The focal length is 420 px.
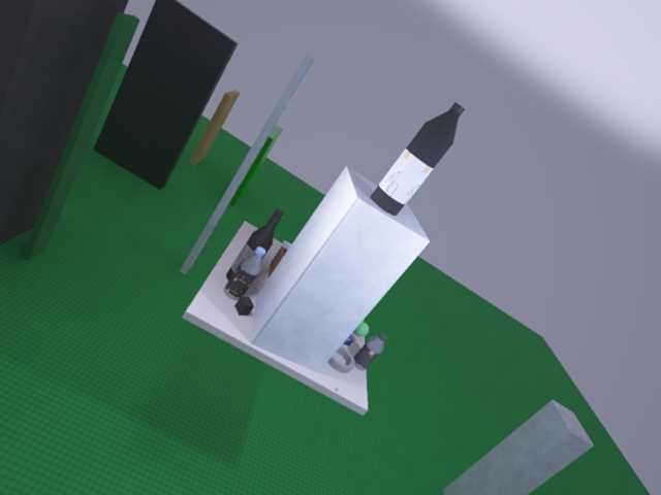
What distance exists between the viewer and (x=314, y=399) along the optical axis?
2546mm

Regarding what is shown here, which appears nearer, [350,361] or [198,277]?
[350,361]

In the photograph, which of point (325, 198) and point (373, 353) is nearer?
point (325, 198)

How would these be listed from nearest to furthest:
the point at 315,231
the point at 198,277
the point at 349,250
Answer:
the point at 349,250, the point at 315,231, the point at 198,277

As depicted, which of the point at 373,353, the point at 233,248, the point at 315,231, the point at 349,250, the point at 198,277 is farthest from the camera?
the point at 198,277

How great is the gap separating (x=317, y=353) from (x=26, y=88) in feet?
4.861

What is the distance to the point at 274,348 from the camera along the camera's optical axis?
1262 mm

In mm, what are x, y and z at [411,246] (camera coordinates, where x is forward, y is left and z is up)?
(1127, -216, 1)

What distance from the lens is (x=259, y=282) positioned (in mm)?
1541

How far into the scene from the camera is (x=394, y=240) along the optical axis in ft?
3.656

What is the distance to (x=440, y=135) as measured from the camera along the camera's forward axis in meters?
1.019

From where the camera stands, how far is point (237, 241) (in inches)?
65.92

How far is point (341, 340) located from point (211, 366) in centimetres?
127.0

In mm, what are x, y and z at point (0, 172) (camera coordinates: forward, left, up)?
(1758, 1371, 311)

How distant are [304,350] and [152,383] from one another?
1.095 m

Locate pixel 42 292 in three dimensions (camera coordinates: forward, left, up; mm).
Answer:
(2034, 1383, -216)

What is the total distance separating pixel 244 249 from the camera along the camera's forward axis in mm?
1396

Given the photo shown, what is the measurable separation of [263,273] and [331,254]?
0.551m

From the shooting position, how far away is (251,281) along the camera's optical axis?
134.7 centimetres

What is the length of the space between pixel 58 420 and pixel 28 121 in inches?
47.33

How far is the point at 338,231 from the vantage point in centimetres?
108.9

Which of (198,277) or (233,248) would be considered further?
(198,277)

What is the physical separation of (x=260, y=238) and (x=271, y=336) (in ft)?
1.048
